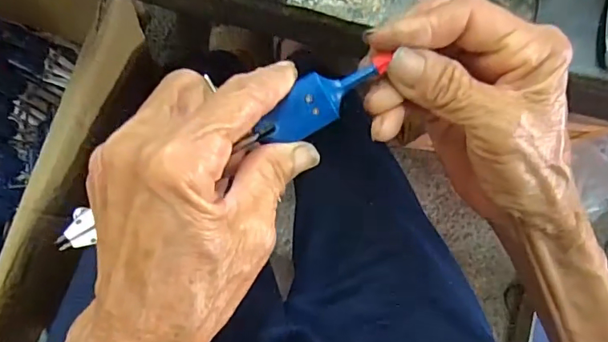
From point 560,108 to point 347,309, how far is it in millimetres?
241

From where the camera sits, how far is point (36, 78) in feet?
1.926

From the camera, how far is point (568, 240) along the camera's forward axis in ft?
0.701

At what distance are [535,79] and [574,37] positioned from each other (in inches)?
4.20

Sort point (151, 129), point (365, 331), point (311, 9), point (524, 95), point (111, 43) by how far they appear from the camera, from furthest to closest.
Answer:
1. point (111, 43)
2. point (365, 331)
3. point (311, 9)
4. point (524, 95)
5. point (151, 129)

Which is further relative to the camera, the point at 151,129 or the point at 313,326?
the point at 313,326

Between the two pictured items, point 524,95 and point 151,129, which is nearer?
point 151,129

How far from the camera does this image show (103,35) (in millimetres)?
407

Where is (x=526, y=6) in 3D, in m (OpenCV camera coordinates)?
(0.129, -0.096, 0.281)

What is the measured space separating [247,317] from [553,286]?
0.230 metres

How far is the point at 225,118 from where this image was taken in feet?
0.537

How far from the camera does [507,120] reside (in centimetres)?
18.7

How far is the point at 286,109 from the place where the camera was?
20.1 centimetres

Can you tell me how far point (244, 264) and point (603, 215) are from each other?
1031 mm

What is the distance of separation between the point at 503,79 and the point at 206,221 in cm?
13.5

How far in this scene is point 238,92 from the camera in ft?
0.557

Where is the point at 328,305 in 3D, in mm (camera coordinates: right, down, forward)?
(20, 108, 387)

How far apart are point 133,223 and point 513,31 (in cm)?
16.1

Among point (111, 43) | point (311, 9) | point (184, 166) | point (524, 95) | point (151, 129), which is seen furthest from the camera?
point (111, 43)

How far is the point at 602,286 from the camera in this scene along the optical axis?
22.0 cm

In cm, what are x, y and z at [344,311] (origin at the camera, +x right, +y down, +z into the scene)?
(3.2, 11.2, 38.3)

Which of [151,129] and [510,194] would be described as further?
[510,194]

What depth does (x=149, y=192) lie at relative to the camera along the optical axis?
0.153 metres
